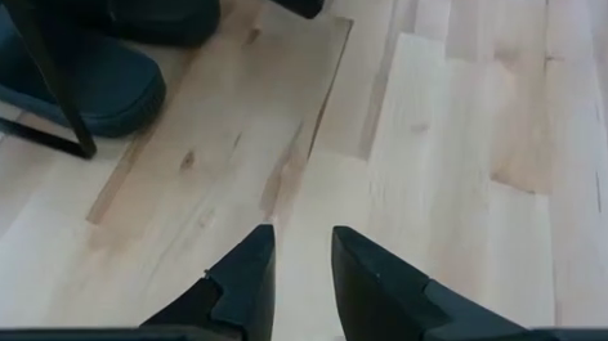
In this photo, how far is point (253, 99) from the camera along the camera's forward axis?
33.5 cm

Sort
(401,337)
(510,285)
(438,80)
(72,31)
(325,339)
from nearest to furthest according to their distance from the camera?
1. (401,337)
2. (325,339)
3. (510,285)
4. (72,31)
5. (438,80)

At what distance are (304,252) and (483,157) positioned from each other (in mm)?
159

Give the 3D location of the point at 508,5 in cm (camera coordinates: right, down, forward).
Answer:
(20.1, -16.4, 43.1)

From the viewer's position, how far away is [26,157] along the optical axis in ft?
0.940

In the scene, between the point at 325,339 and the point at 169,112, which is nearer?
the point at 325,339

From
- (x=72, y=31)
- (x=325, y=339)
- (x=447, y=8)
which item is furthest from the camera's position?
(x=447, y=8)

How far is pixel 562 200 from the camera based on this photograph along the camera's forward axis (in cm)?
31.4

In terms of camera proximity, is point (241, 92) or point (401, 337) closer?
point (401, 337)

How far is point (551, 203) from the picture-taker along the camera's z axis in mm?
311

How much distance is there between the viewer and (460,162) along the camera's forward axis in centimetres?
32.3

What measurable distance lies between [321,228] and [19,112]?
248 mm

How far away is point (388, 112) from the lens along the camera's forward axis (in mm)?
342

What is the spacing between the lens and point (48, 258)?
0.251 meters

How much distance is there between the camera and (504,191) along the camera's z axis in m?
0.313

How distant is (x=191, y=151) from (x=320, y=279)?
0.131 metres

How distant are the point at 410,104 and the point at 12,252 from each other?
1.014ft

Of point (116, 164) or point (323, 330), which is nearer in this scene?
point (323, 330)

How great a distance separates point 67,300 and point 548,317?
0.294m

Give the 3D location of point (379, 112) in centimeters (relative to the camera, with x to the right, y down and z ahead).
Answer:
(5.9, -4.6, 34.1)

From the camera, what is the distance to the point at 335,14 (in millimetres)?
400

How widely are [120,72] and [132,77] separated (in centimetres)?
1.1

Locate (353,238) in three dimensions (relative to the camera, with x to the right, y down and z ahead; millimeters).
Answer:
(11, 16, 98)
